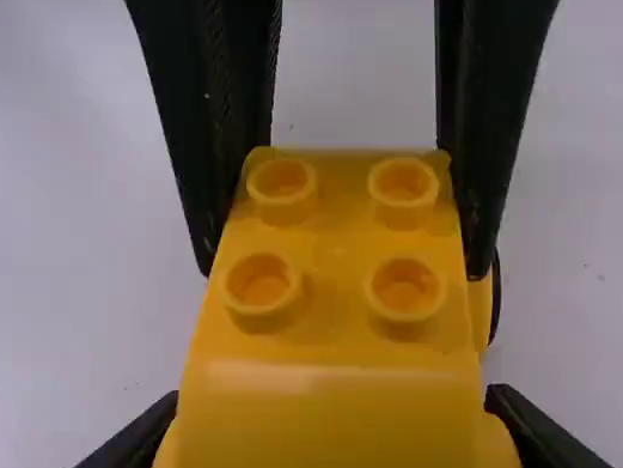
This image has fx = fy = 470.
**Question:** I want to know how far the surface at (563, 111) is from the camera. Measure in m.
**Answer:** 0.17m

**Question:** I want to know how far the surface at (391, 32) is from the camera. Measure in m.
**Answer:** 0.21m

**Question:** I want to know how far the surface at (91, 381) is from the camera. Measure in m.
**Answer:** 0.12m

